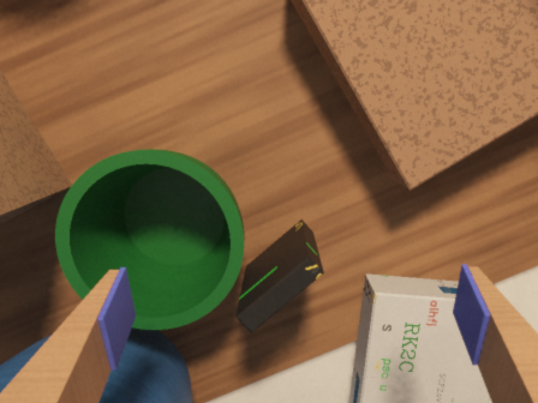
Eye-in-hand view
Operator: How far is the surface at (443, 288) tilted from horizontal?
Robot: 90°
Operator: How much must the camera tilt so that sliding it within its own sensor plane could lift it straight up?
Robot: 80°
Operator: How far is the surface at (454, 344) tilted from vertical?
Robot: 90°
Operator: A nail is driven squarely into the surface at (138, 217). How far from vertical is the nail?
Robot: 0°
